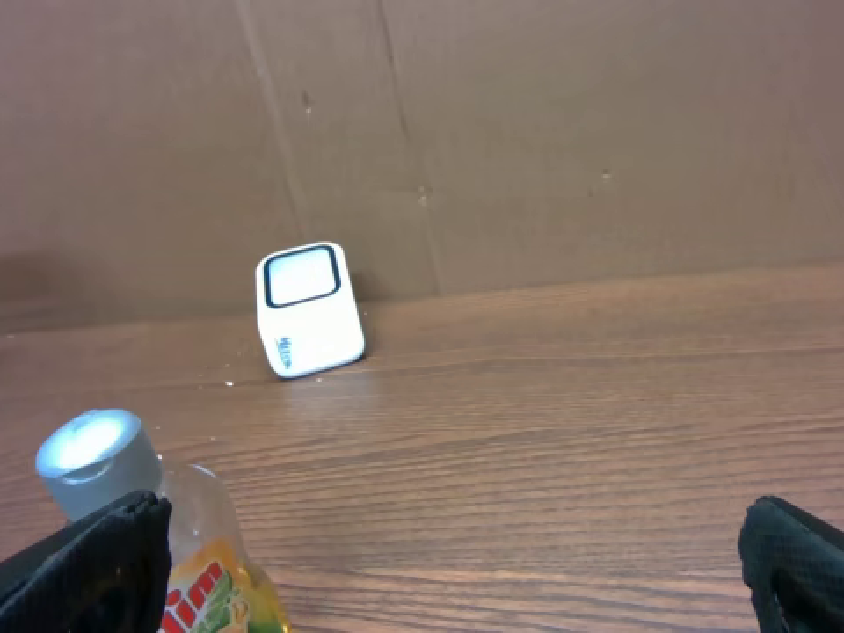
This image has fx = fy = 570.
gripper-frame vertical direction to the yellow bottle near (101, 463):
Down
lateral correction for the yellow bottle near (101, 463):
Left
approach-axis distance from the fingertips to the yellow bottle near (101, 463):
6.9 cm
